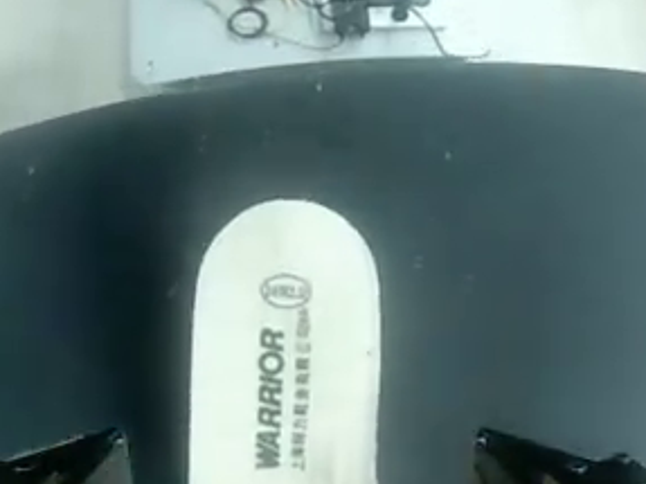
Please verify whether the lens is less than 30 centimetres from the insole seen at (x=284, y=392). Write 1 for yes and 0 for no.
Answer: 1
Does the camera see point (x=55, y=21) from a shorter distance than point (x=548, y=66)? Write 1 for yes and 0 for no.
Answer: 0
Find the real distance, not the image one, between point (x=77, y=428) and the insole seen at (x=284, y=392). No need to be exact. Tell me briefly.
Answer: Approximately 28 centimetres.
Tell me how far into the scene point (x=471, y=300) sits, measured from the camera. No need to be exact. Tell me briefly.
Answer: Around 32 centimetres.
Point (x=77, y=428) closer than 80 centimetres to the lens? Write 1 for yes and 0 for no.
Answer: 1
